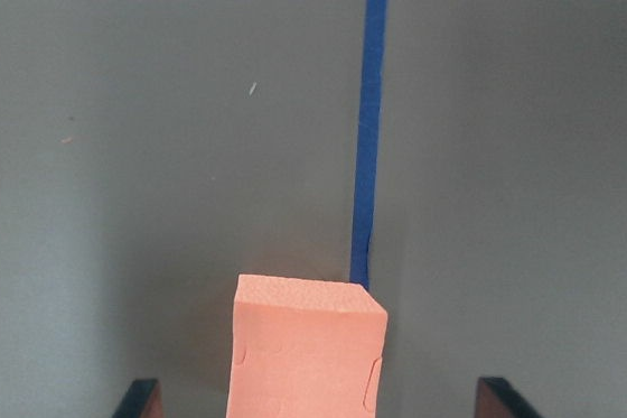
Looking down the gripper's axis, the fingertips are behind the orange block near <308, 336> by 0.04 m.
